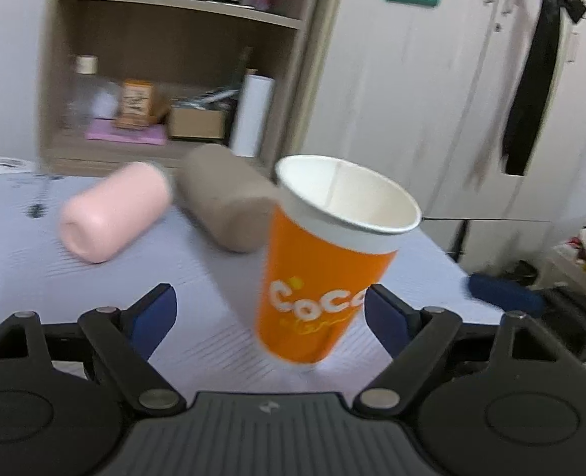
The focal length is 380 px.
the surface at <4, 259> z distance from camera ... 9.8 inches
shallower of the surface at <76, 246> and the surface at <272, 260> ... the surface at <272, 260>
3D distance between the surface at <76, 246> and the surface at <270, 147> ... 21.8 inches
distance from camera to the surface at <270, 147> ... 30.3 inches
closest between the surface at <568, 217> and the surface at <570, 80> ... the surface at <570, 80>
